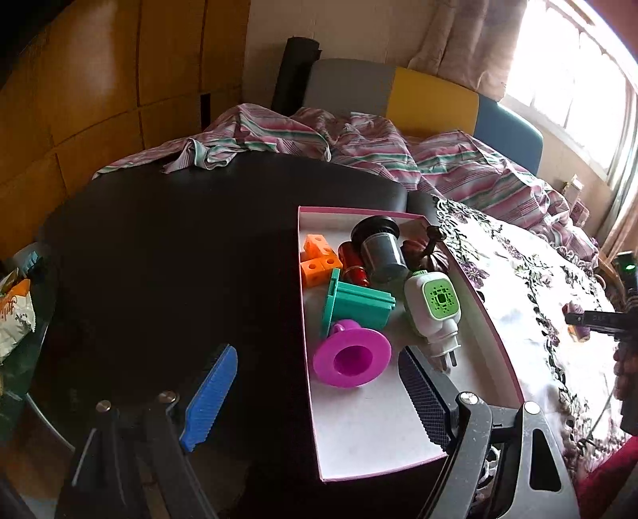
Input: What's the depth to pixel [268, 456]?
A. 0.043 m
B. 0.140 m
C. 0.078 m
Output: B
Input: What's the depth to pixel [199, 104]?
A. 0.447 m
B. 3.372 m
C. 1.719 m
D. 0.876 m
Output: D
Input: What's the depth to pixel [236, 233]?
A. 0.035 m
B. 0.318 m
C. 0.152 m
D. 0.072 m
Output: B
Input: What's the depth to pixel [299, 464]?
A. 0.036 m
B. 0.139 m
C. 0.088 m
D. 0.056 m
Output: B
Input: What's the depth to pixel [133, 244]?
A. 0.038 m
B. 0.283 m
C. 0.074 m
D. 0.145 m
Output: B
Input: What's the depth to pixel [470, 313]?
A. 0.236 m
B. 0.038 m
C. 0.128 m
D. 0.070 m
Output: A
